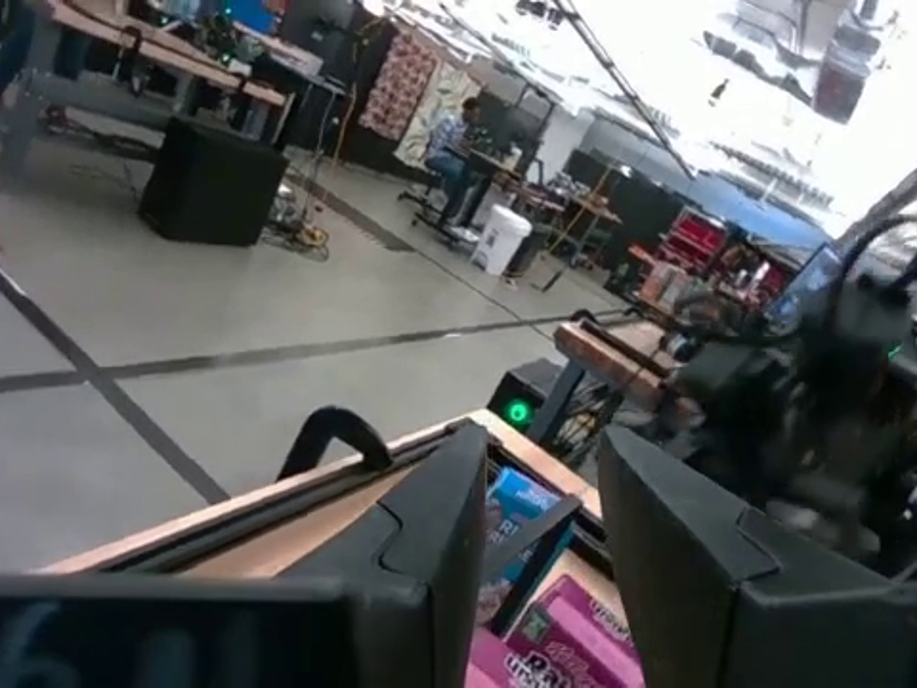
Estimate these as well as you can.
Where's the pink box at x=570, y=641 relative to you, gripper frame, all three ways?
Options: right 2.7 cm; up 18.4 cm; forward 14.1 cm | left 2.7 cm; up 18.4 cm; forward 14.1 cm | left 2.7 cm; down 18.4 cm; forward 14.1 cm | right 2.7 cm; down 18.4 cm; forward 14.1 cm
right 2.7 cm; down 18.4 cm; forward 14.1 cm
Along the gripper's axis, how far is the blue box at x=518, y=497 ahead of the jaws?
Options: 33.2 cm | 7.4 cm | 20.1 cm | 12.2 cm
33.2 cm
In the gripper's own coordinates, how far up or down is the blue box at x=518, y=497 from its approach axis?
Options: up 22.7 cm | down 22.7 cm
down 22.7 cm
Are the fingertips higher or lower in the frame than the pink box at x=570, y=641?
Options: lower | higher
higher
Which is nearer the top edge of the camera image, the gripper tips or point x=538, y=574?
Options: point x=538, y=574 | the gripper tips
the gripper tips
